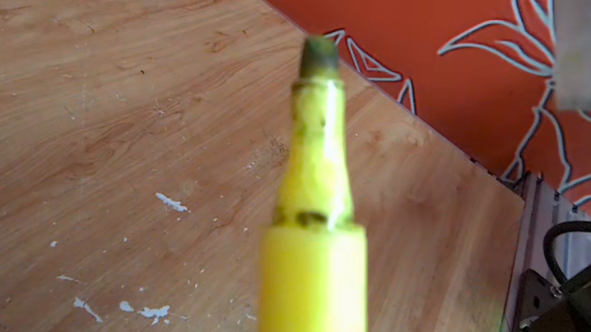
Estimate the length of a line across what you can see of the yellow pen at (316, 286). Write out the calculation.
True size ≈ 1.5 cm
Endpoints: (260, 286), (367, 287)
Size in pixels = √((367 − 260)² + (287 − 286)²) = 107 px
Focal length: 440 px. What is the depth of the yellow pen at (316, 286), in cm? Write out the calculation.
Depth = focal length × true size / size in pixels = 440 × 1.5 / 107 = 6.2 cm
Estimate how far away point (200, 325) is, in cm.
31.1
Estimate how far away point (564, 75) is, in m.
0.07
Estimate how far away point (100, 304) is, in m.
0.29
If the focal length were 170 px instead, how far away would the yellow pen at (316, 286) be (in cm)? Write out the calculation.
Depth = focal length × true size / size in pixels = 170 × 1.5 / 107 = 2.4 cm
